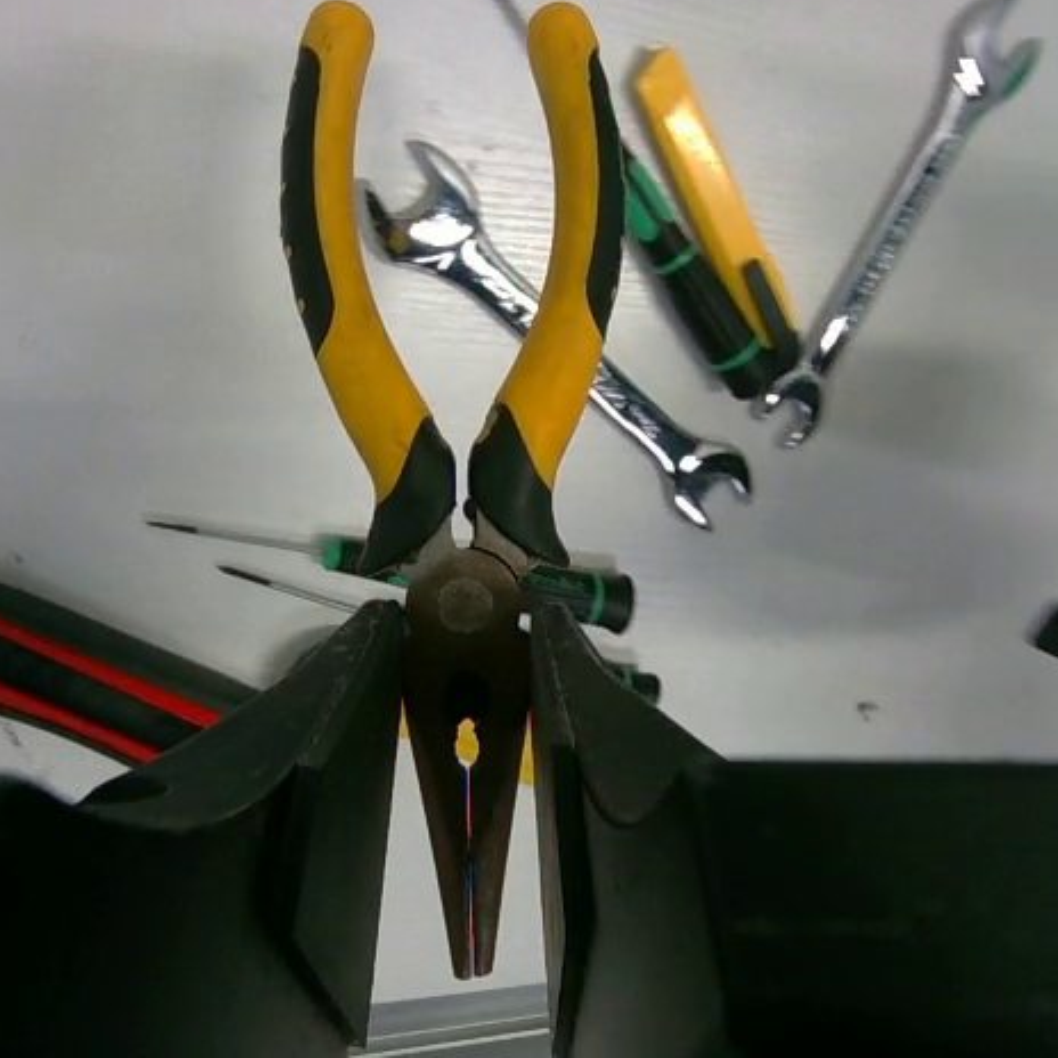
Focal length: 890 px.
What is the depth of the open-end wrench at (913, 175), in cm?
26.8
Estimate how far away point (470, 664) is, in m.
0.139
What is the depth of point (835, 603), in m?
0.323
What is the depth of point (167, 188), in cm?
22.2
